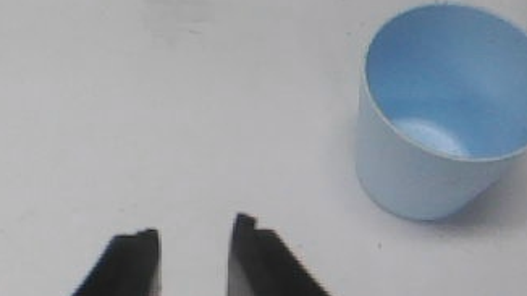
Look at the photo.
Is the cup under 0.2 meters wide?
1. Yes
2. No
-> 1.
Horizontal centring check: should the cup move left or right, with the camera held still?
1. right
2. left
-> 2.
